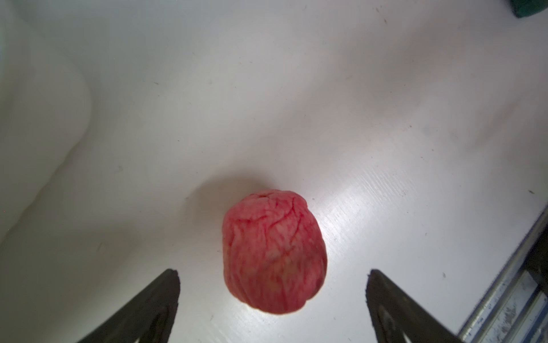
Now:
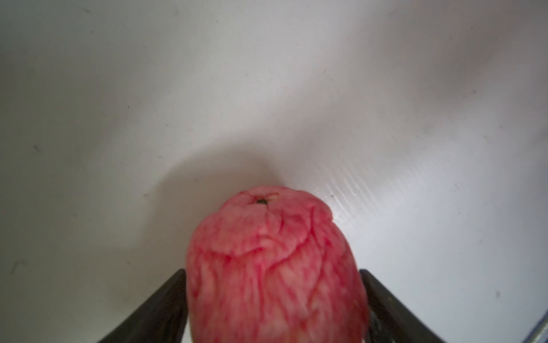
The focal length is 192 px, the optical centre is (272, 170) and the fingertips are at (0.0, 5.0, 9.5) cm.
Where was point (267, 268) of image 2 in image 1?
[269, 225]
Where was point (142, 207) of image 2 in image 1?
[184, 206]
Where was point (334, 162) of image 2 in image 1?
[313, 175]
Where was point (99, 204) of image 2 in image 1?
[156, 204]
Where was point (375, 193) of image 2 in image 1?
[342, 198]
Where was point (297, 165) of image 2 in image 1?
[288, 178]
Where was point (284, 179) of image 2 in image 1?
[280, 186]
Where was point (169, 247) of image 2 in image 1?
[201, 233]
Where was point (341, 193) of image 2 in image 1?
[319, 197]
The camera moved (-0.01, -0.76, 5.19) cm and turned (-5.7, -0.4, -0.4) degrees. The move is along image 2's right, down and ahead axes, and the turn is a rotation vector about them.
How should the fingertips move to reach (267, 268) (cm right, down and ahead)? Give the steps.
Match in image 1: (269, 225)
Lens distortion: small
With the camera's turn undone = (269, 225) rotated by (5.7, 0.4, 0.4) degrees = (270, 205)
Shift in y = 205 - 268 = -63 px
Pixels from centre = 205 - 170 = 35 px
Depth = (focal length * move down - pixels from centre * move ahead) / shift = (192 * (-0.76) - 35 * 5.19) / (-63) = (-145.92 - 181.65) / (-63) = -327.57 / (-63) = 5.2 cm
Right of the camera: about -0.2 cm
Down from the camera: about 2.5 cm
Offset = (right, down, depth) - fingertips = (-0.2, 2.5, 5.2) - (0.0, 5.0, 9.5) = (-0.2, -2.5, -4.3) cm
Would the fingertips close on that exact spot? no
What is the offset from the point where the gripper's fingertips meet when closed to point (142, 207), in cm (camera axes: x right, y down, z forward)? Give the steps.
Match in image 1: (184, 206)
Lens distortion: small
With the camera's turn undone = (184, 206) rotated by (5.7, 0.4, 0.4) degrees = (187, 186)
Shift in x = 187 - 142 = 45 px
Pixels from centre = 187 - 272 = -85 px
Depth = (focal length * move right - pixels from centre * move ahead) / shift = (192 * (-0.01) - (-85) * 5.19) / 45 = (-1.92 - (-441.15)) / 45 = 439.23 / 45 = 9.8 cm
Right of the camera = (x - centre x) * depth / focal length = (142 - 272) * 9.8 / 192 = -6.6 cm
Down from the camera = (y - centre y) * depth / focal length = (207 - 170) * 9.8 / 192 = 1.9 cm
Offset = (right, down, depth) - fingertips = (-6.6, 1.9, 9.8) - (0.0, 5.0, 9.5) = (-6.6, -3.1, 0.3) cm
Would the fingertips close on that exact spot? no
